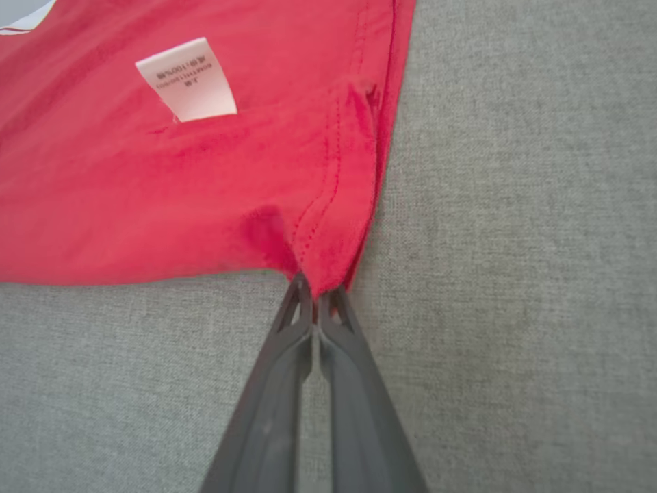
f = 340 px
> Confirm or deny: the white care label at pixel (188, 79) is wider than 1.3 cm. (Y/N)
Y
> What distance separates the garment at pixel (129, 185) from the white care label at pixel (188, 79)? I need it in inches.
It's about 2.2 in.
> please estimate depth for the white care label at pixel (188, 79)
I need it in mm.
It's roughly 127 mm from the lens.
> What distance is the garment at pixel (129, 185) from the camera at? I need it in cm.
I'd say 14.9 cm.
